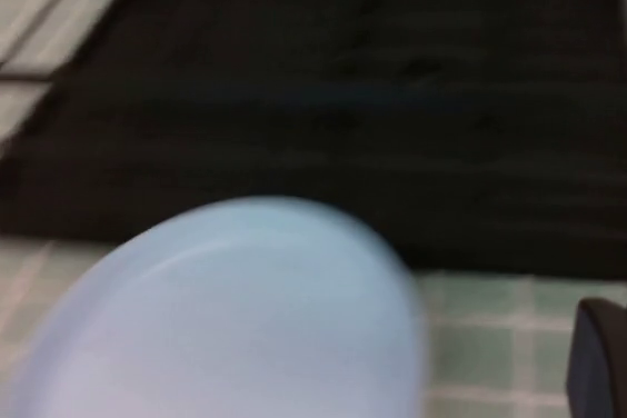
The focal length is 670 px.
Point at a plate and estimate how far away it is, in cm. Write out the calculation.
Location: (224, 319)
Opposite edges: (55, 307), (417, 307)
Apparent span = 417 - 55 = 362 px
Actual span: about 18.7 cm
Depth = focal length * actual span / apparent span = 670 * 18.7 / 362 = 34.6 cm
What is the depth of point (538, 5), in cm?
52.5
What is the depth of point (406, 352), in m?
0.321
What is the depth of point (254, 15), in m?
0.547
